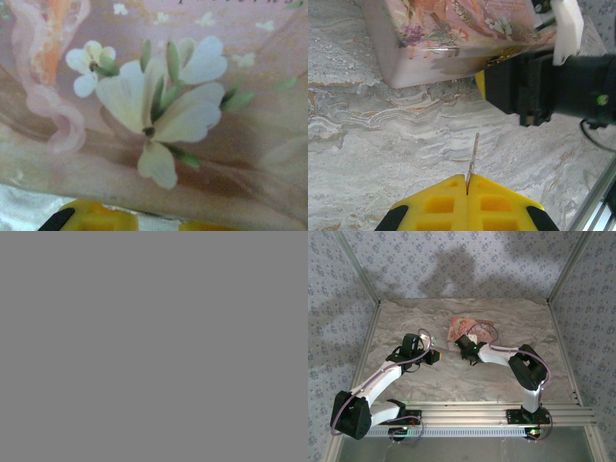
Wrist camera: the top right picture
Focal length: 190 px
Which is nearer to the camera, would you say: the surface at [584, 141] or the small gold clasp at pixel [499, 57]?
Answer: the small gold clasp at pixel [499, 57]
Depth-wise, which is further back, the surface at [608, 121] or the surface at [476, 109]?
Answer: the surface at [476, 109]
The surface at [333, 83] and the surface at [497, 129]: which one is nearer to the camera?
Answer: the surface at [333, 83]
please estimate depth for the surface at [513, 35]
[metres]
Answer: 0.21 metres
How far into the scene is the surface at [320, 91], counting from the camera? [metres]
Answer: 0.18 metres
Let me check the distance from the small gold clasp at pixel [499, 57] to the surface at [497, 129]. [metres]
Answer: 0.11 metres
